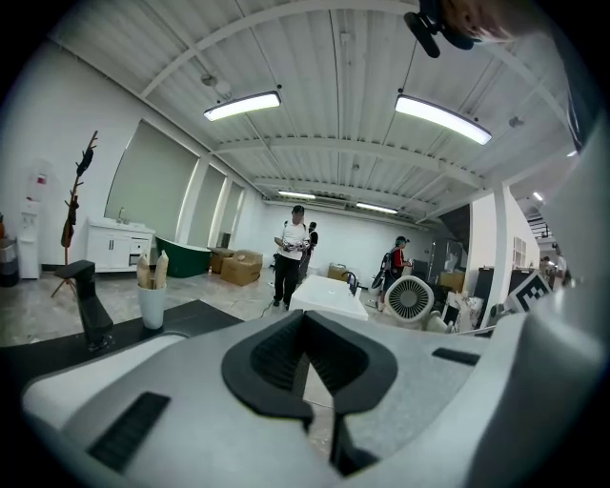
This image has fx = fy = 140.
- Identify the one closer to the camera: pixel column 229, row 119 or the counter at column 203, row 312.
- the counter at column 203, row 312
- how far away is pixel column 326, row 135 from the counter at column 203, row 312
- ~2.64 m
- Measure how far pixel column 189, row 257 and pixel column 295, row 271 are from each other.
- ~1.99 m
- Distance from camera: which is greater, pixel column 326, row 135 or pixel column 368, row 271?
- pixel column 368, row 271
- Out of pixel column 189, row 257 and pixel column 193, row 192, which is closer in?
- pixel column 189, row 257
- Find out if pixel column 295, row 271 is farther than 1 m from the camera
Return a boolean.
- true
- Let me know the depth of pixel column 205, row 284.
- ~2.24 m
